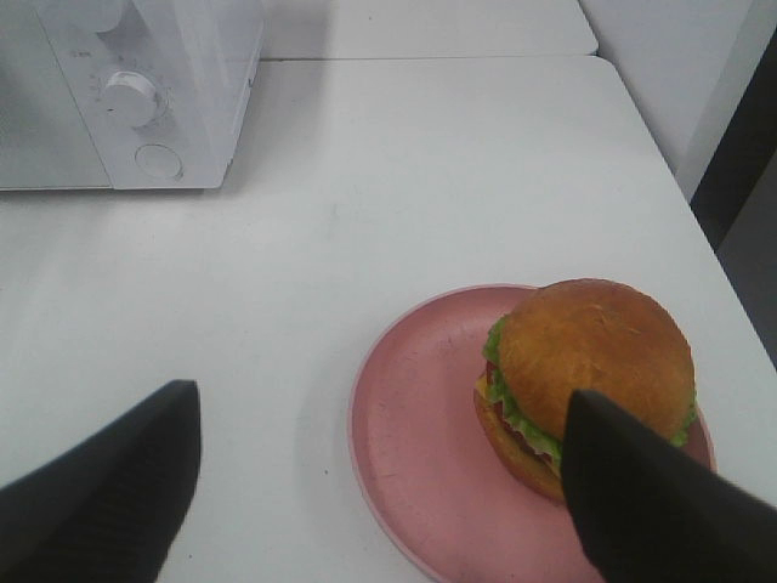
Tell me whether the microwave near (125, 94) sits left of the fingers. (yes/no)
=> yes
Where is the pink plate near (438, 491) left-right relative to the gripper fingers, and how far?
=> Measured left/right from the fingertips, the pink plate near (438, 491) sits 2.7 centimeters to the right.
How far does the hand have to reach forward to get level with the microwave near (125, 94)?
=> The axial distance from the jaws to the microwave near (125, 94) is 36.1 centimeters.
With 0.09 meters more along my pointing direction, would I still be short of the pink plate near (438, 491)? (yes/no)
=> yes
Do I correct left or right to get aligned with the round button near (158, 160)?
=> To reach the round button near (158, 160), the hand has to go left.
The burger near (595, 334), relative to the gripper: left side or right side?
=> Measured against the claw, the burger near (595, 334) lies right.
